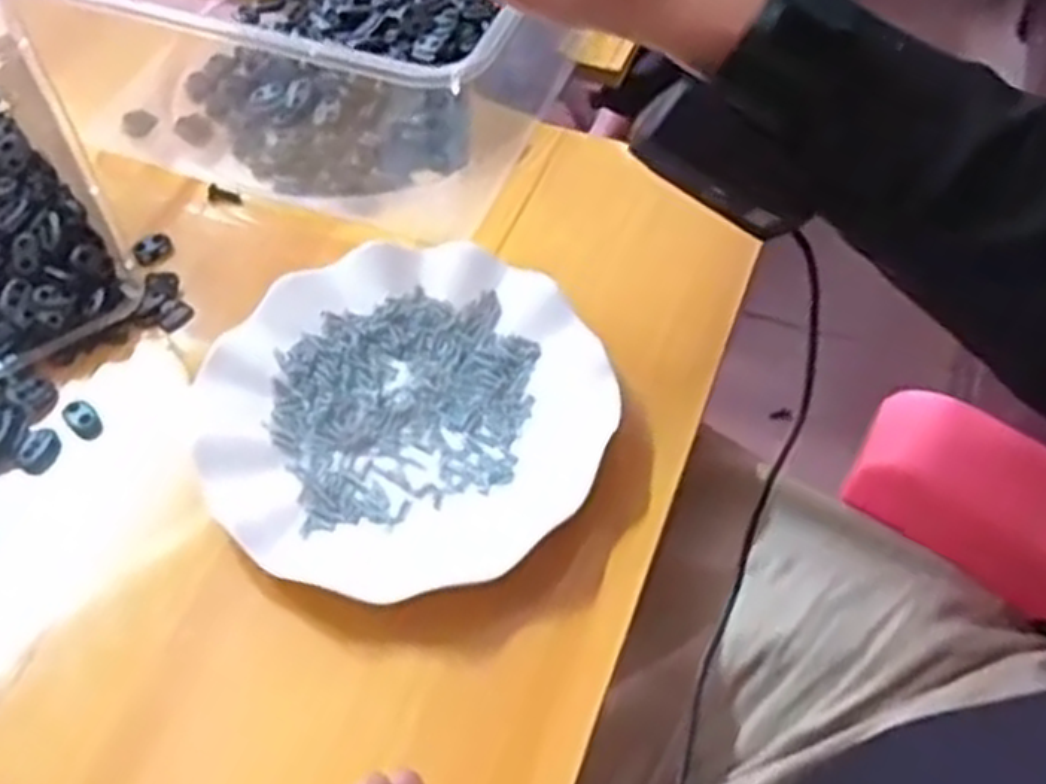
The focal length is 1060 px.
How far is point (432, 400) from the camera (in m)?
0.477
